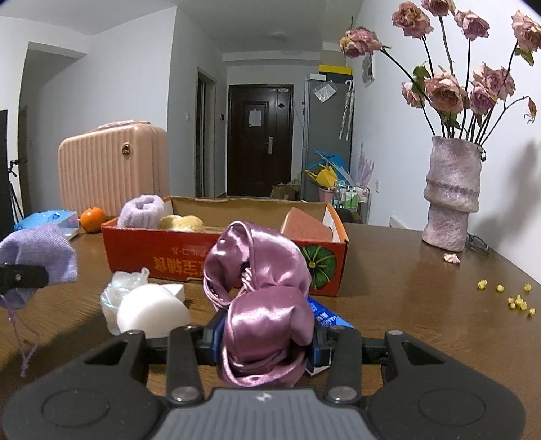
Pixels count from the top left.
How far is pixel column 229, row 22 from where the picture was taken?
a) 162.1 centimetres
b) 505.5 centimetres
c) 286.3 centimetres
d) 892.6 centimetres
c
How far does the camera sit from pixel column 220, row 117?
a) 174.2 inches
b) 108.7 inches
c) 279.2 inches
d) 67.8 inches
a
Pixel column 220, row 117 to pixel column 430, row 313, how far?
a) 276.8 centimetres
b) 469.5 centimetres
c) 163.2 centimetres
b
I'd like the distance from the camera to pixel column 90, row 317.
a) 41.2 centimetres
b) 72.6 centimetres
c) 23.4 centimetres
c
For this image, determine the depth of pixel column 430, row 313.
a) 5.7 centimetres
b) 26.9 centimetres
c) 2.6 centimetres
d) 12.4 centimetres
b
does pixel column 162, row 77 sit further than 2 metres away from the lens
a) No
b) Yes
b
